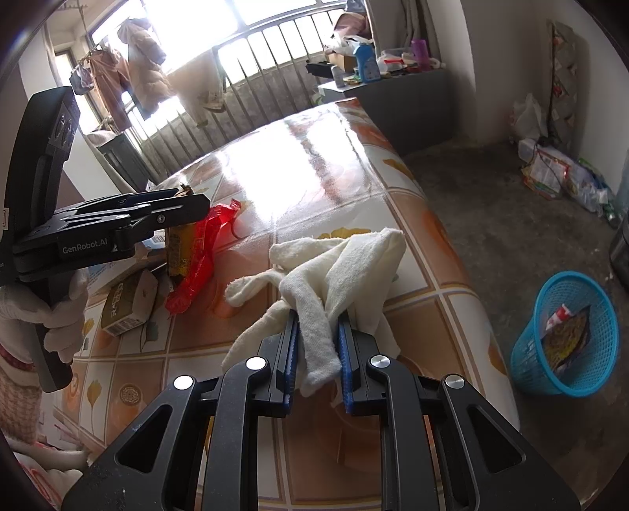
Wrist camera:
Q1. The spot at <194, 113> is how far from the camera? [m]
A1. 1.706 m

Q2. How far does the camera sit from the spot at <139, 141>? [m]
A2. 1.781 m

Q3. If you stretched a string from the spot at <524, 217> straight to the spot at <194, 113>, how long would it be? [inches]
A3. 97.8 in

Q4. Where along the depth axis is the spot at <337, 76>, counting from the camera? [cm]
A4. 82.1 cm

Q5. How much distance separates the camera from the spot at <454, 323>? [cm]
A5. 11.3 cm

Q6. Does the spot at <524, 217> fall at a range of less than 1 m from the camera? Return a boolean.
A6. true

